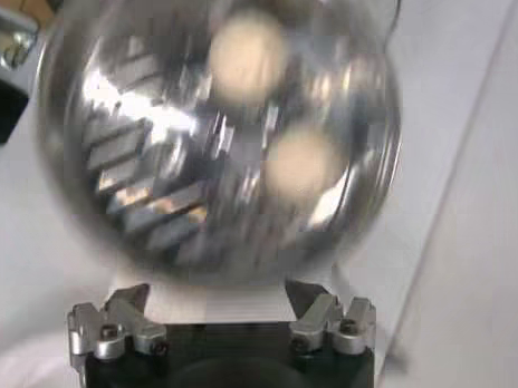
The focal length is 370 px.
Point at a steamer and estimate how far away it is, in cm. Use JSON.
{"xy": [140, 167], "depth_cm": 34.8}
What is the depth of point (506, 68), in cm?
58.7
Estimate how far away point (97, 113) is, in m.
0.347
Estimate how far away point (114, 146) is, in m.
0.347
